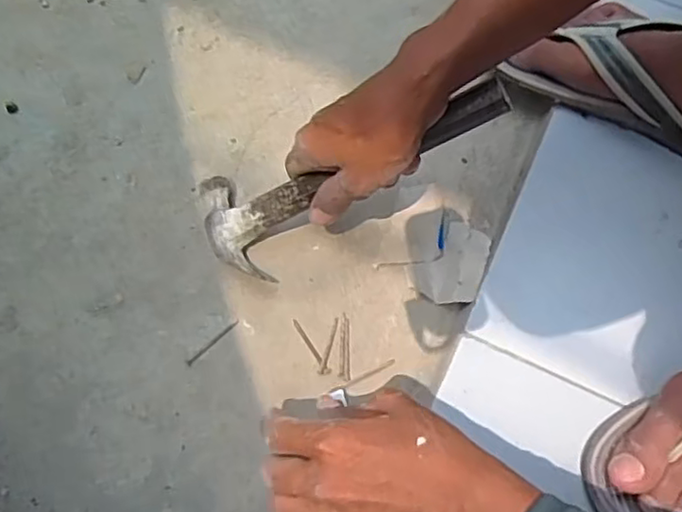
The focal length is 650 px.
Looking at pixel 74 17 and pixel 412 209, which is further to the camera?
pixel 74 17

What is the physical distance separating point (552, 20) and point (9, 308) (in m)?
0.44

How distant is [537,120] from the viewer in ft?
1.91

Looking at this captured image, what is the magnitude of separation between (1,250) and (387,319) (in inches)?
12.47

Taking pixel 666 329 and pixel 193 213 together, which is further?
pixel 193 213

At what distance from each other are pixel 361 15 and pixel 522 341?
0.37 metres

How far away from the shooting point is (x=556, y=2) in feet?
1.21

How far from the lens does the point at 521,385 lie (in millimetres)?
463

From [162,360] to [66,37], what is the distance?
1.100 ft

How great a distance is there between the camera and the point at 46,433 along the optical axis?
466 mm

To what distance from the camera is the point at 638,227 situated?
1.719 ft

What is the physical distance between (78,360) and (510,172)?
389mm

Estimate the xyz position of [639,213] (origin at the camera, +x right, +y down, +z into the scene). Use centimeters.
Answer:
(24.4, -3.5, 52.9)

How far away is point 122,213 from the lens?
21.32 inches

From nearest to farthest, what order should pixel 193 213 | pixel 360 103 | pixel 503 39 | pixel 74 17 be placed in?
pixel 503 39 < pixel 360 103 < pixel 193 213 < pixel 74 17

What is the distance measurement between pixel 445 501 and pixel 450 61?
0.25 m

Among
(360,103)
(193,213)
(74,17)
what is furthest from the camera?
(74,17)

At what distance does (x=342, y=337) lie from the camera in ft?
1.66

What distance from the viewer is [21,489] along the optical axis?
449mm

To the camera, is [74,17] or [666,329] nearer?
[666,329]

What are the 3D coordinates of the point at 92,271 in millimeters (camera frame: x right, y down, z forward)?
(-200, 13, 518)

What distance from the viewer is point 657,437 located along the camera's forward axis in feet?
1.38

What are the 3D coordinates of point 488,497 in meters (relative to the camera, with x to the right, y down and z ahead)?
(0.079, 0.129, 0.346)
